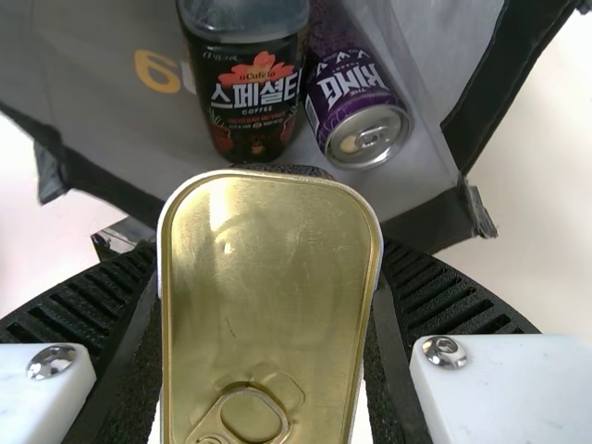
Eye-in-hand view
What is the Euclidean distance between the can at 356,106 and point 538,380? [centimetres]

Just about 17.1 centimetres.

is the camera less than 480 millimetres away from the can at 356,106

Yes.

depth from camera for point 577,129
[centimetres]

That's 28.2 centimetres.

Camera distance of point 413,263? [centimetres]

The camera is 10.0 centimetres from point 413,263.

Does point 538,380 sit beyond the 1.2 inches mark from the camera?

Yes.

